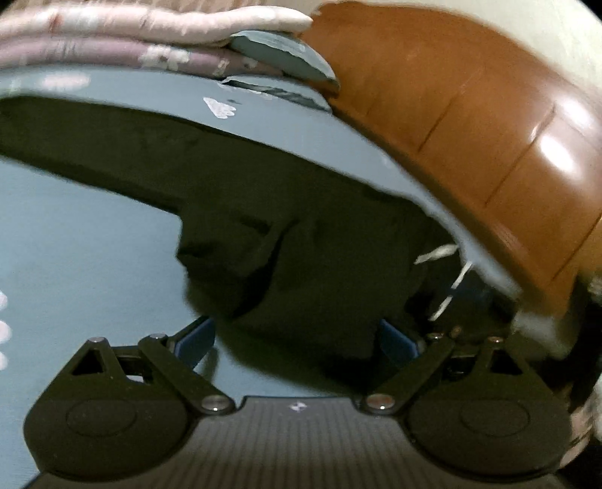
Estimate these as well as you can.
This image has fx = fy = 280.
Q: How far does the camera sit from point x=414, y=110 in cm? Use a full sentence.
A: The camera is separated from point x=414, y=110 by 70.5 cm.
Q: I need to know: is point x=277, y=361 over 7 cm from the camera? True or false?
A: True.
Q: From where this photo was taken, how far away is point x=248, y=83 in cm? Use a full sentence.
A: The camera depth at point x=248, y=83 is 75.3 cm.
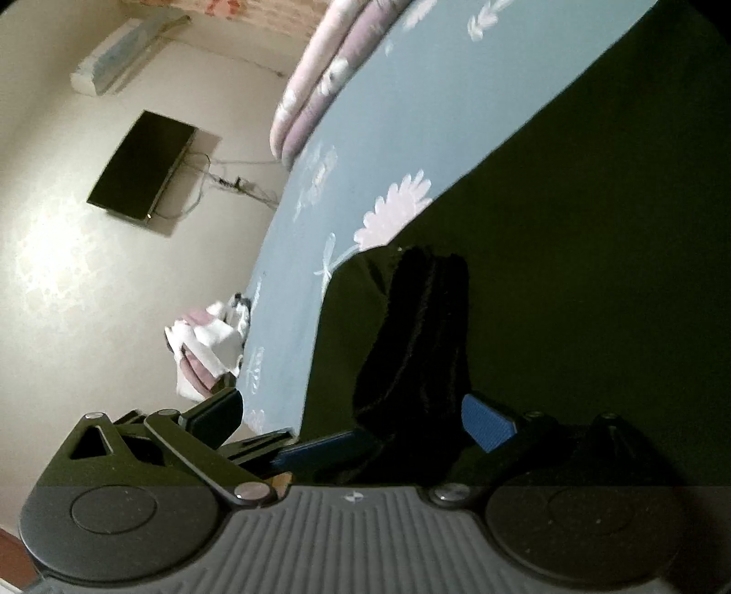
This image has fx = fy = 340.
Q: How far does the camera sit from point x=94, y=165 in cm? Use a full sentence.
A: The camera is separated from point x=94, y=165 by 147.2 cm.
Q: I need to know: is point x=103, y=362 over 70 cm from the camera? True or false?
A: True.
Q: From where this photo was taken, how far away is point x=84, y=308 in cm? Use a full sentence.
A: The camera depth at point x=84, y=308 is 140.8 cm.
